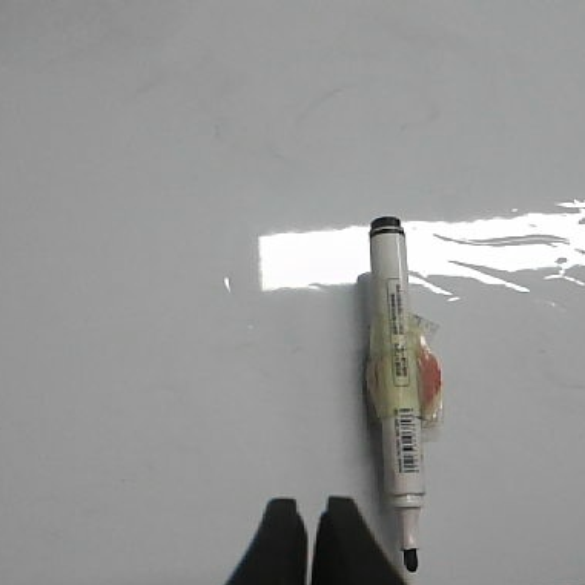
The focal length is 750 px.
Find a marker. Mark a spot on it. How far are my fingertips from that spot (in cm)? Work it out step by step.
Where the fingertips would meet: at (307, 553), depth ~ 11.6 cm
Marker: at (395, 392), depth ~ 28.5 cm
Forward = object depth - fingertip depth = 28.5 - 11.6 = 16.9 cm
Right of the fingertips ~ 3.3 cm
Down from the fingertips ~ -1.3 cm
Total distance = sqrt(forward**2 + right**2 + down**2) = sqrt(16.9**2 + 3.3**2 + (-1.3)**2) = 17.3 cm
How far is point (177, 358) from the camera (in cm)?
30.7
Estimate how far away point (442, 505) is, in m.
0.297
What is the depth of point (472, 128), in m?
0.362
